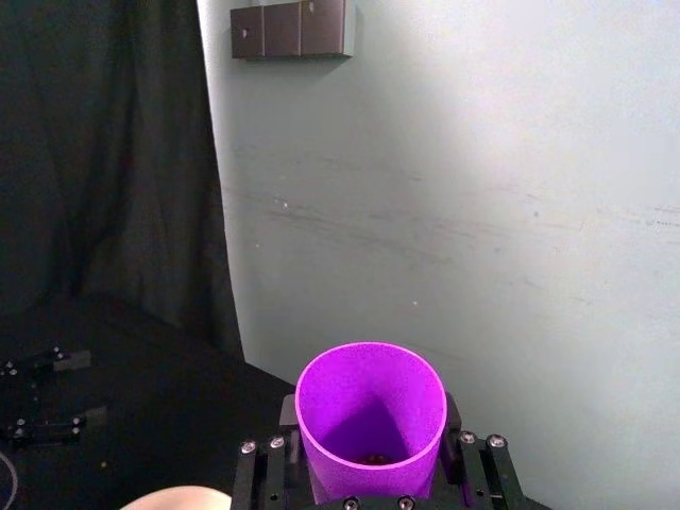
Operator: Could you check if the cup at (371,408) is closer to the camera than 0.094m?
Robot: no
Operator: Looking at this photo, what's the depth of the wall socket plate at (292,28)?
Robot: 0.754m
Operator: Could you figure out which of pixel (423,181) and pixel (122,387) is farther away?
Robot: pixel (423,181)
